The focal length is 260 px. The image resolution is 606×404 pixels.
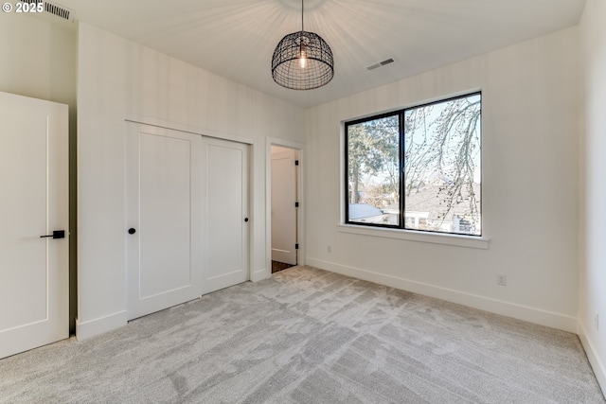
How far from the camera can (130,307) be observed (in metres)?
2.66

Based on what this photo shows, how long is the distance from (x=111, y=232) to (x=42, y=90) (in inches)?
55.9

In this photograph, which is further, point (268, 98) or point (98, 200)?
point (268, 98)

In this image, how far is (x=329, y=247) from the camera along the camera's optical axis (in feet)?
14.4

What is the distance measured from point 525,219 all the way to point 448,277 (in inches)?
40.1

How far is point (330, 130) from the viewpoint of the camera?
170 inches

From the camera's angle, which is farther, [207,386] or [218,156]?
[218,156]

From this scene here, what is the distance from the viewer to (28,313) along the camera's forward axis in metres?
2.15

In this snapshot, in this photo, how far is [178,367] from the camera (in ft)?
6.30

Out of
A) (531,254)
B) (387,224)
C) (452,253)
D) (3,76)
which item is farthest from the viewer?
(387,224)

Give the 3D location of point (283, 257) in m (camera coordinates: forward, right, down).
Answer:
(4.88, -0.37, 1.06)

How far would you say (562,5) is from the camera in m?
2.11

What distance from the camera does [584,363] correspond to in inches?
77.1

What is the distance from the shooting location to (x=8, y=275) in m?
2.07

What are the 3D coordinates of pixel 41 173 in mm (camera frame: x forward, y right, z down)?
(2201, -2242, -243)

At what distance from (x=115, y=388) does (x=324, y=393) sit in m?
1.40

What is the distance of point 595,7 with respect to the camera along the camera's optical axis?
1.92m

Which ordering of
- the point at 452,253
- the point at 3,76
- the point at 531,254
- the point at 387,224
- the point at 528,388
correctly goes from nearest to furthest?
the point at 528,388 → the point at 3,76 → the point at 531,254 → the point at 452,253 → the point at 387,224

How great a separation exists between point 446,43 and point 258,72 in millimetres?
2146

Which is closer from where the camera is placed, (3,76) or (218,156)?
(3,76)

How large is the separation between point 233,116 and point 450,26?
2624 millimetres

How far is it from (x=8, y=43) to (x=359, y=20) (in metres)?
3.02

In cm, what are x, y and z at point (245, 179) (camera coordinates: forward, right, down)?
(379, -84, -33)
